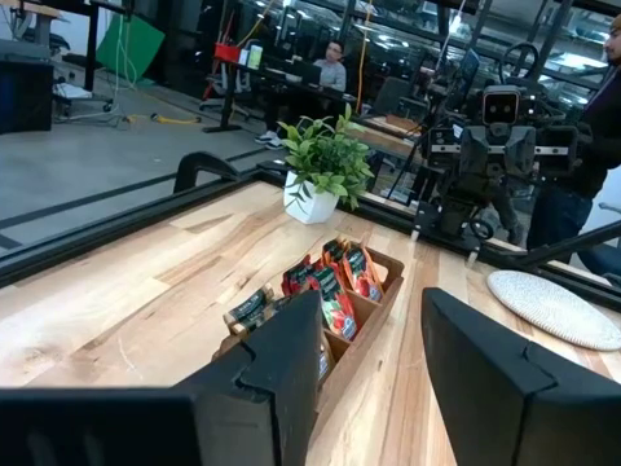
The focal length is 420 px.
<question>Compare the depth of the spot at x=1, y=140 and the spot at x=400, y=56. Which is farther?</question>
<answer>The spot at x=400, y=56.</answer>
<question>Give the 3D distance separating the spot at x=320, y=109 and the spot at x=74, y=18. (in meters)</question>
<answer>2.08 m.</answer>
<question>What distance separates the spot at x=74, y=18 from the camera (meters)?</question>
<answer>3.43 m.</answer>
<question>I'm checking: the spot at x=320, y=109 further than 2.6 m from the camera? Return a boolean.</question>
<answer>True</answer>
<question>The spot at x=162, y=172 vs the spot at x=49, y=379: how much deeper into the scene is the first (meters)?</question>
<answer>2.61 m.</answer>
